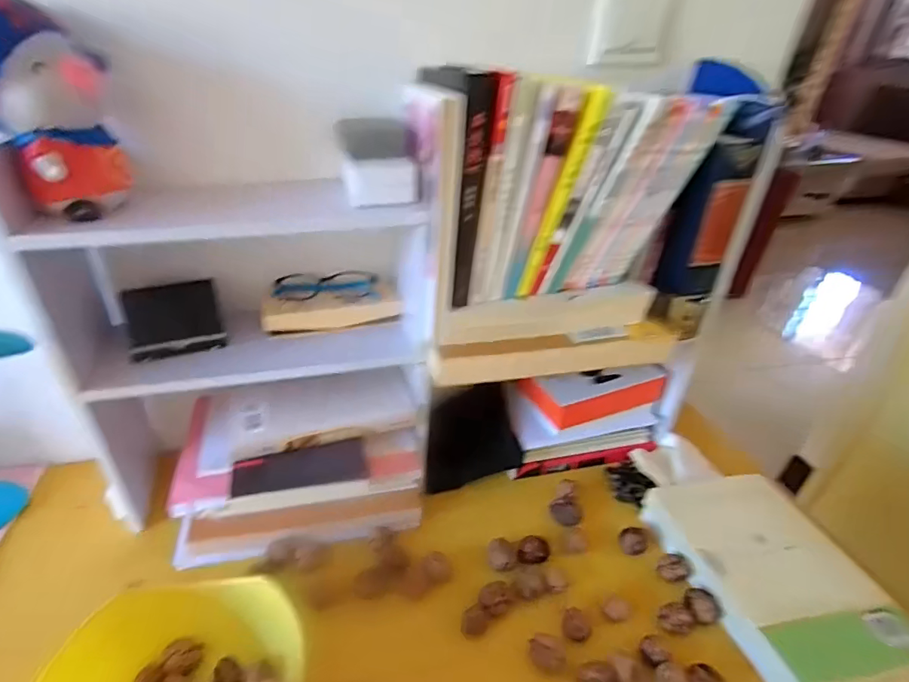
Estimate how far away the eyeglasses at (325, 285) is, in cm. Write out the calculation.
Opposite edges: (271, 288), (379, 284)
Real span ≈ 13.4 cm
Span in the image = √((379 - 271)² + (288 - 284)²) = 108 px
Focal length ≈ 500 px
Distance = focal length × real span / span in the image = 500 × 13.4 / 108 = 62.0 cm
